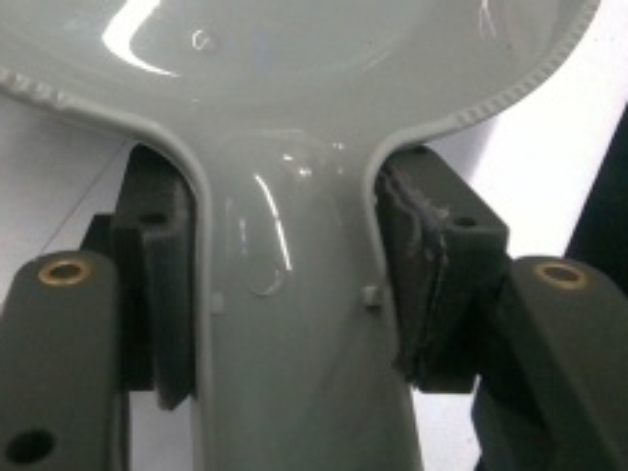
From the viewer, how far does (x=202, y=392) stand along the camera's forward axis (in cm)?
8.4

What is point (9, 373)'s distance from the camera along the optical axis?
5.7 centimetres

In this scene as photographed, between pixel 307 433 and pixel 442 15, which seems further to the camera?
pixel 442 15

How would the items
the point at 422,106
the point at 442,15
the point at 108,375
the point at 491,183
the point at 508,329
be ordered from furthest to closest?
the point at 491,183
the point at 442,15
the point at 422,106
the point at 508,329
the point at 108,375

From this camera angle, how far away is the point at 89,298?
70 mm

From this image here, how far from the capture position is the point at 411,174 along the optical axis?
0.324 ft

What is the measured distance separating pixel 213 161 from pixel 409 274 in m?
0.036

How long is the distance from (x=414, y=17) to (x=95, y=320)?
0.338 feet

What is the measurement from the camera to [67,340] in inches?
2.48

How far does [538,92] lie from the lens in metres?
0.172

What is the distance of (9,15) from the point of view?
101 millimetres

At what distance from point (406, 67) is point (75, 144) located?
0.071m

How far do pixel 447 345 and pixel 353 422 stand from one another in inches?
0.68

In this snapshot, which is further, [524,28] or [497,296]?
[524,28]

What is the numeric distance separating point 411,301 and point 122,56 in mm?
69

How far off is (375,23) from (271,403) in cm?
8.7

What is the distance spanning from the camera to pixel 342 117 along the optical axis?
0.113m

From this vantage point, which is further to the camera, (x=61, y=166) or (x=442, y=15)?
(x=442, y=15)

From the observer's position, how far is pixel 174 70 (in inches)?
4.47

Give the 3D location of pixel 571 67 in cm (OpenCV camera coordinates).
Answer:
(7.2, -4.7, 17.8)

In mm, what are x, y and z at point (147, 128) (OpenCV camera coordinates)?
(-26, -16, 89)

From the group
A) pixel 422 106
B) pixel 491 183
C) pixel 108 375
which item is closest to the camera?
pixel 108 375

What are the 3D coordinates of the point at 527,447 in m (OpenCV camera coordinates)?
(0.025, 0.025, 0.074)
